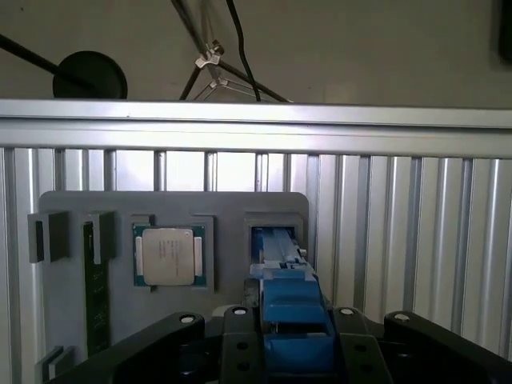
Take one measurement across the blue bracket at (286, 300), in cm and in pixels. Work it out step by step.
Actual size ≈ 2.1 cm
Opposite edges: (262, 305), (322, 295)
Size in the image = √((322 - 262)² + (305 - 295)²) = 61 px
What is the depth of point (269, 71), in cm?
104.3
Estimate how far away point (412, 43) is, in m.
1.04
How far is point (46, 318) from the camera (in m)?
0.25
